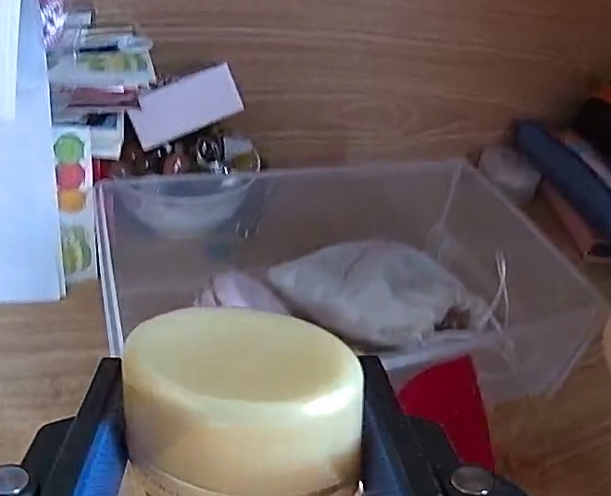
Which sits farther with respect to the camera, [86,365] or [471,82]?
[471,82]

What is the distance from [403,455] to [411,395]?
0.150m

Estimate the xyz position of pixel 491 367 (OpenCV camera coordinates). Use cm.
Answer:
(9.7, 6.2, 27.9)

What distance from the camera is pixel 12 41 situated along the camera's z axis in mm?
194

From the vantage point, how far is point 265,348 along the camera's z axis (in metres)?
0.111

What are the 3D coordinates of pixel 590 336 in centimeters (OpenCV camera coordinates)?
(16.6, 5.2, 29.9)

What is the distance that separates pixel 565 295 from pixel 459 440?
4.95 inches

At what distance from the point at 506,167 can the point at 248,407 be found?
19.09 inches

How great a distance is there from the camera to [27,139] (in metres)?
0.270

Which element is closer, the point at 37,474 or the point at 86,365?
the point at 37,474

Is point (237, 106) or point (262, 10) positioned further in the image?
point (262, 10)

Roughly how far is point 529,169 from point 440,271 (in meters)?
0.242

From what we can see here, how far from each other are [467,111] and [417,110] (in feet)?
0.184

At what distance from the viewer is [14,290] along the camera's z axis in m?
0.319

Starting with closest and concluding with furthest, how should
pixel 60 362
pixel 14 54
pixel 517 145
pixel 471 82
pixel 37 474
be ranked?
pixel 37 474 < pixel 14 54 < pixel 60 362 < pixel 471 82 < pixel 517 145

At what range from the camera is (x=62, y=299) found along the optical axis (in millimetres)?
333

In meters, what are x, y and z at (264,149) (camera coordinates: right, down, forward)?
(-0.034, -0.082, 0.470)

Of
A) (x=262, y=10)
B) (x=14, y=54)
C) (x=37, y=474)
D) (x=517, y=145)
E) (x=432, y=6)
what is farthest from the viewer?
(x=517, y=145)

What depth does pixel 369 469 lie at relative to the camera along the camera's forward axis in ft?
0.314

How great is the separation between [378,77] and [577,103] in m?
0.250

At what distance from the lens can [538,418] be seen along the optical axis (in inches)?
12.48

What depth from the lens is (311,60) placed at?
1.435 feet

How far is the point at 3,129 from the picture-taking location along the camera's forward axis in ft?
0.857
